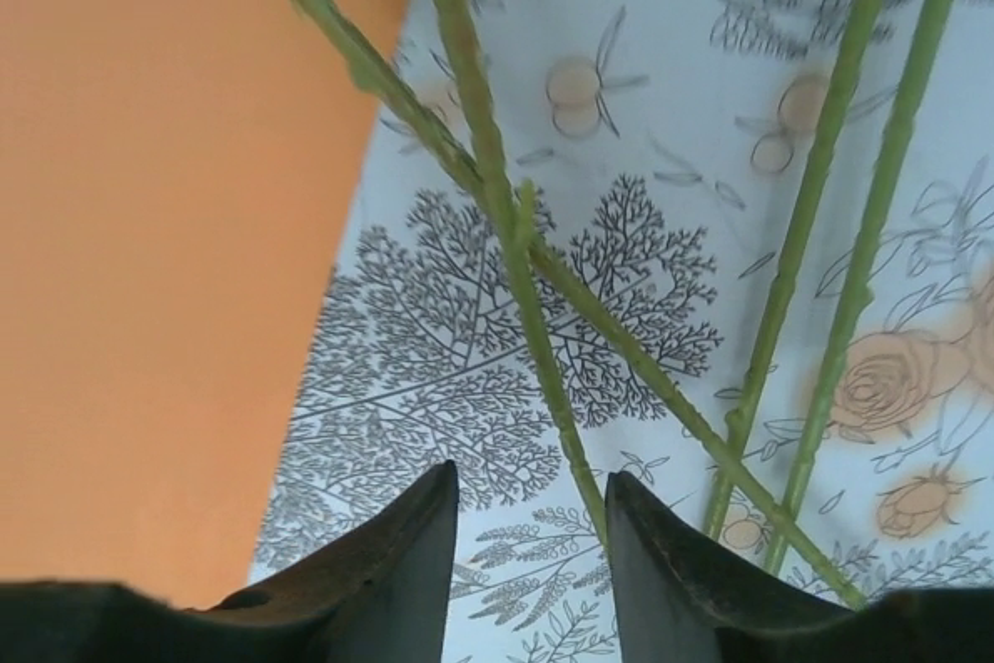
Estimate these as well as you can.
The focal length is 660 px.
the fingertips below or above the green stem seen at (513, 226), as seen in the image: below
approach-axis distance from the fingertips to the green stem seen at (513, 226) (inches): 1.6
